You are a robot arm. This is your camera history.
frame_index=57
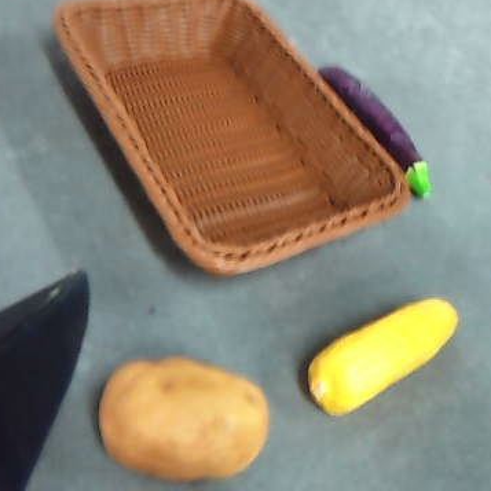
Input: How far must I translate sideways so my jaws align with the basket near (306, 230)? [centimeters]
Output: right by 0.3 cm
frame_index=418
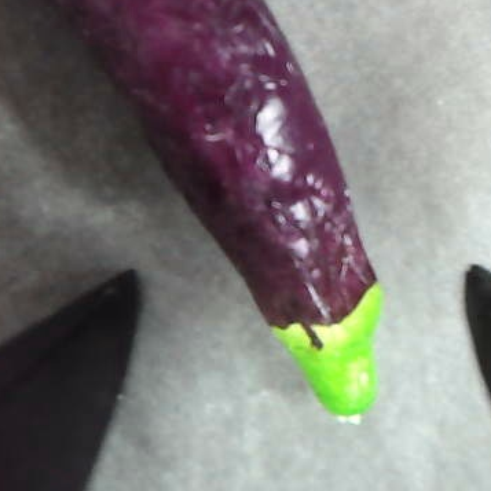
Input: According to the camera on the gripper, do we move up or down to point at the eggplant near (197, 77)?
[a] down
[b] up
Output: [b] up
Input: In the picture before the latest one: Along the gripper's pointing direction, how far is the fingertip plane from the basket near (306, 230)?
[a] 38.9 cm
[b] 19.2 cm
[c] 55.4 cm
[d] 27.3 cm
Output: [d] 27.3 cm
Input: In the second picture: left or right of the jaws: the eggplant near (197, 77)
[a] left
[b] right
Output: [a] left
